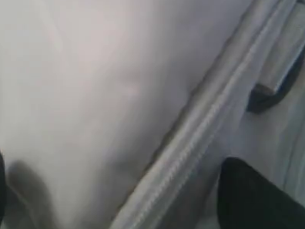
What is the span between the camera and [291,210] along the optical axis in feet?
0.30

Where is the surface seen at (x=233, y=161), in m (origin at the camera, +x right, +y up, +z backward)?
(0.024, -0.014, -0.118)

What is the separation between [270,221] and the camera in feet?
0.30

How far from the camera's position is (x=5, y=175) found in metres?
0.12

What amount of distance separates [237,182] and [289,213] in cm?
2.0

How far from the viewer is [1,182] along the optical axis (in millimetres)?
112

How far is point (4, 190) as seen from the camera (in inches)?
4.54

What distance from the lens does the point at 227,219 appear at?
11.6 cm

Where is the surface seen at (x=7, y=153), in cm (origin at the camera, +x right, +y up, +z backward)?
(-4.9, -1.3, -12.6)

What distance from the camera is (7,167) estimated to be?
0.412ft

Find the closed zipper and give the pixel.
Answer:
(200, 136)

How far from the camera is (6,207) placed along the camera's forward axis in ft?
0.39
